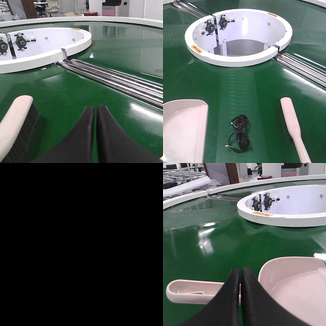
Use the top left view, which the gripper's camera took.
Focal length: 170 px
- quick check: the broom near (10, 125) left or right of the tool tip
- Confirmed: left.
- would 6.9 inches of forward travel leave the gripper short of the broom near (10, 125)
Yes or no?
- No
